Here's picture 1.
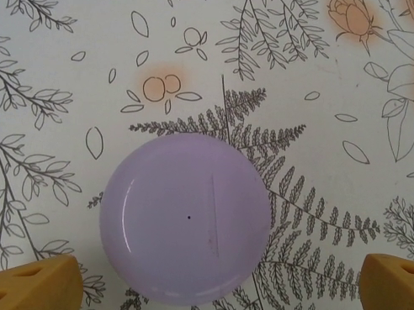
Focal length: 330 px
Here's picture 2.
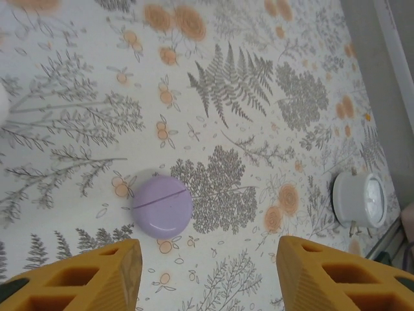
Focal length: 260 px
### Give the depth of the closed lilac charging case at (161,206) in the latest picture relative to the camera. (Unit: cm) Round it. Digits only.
19

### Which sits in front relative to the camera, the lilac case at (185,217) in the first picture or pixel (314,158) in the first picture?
lilac case at (185,217) in the first picture

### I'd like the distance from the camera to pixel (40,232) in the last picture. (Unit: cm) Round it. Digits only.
16

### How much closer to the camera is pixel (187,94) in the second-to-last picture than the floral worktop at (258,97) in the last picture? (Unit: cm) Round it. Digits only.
21

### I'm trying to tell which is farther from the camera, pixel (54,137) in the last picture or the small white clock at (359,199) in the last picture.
small white clock at (359,199) in the last picture

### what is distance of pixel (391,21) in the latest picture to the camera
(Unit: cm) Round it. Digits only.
60

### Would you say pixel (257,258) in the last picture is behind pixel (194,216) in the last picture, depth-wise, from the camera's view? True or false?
true

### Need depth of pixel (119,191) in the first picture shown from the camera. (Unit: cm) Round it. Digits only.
10

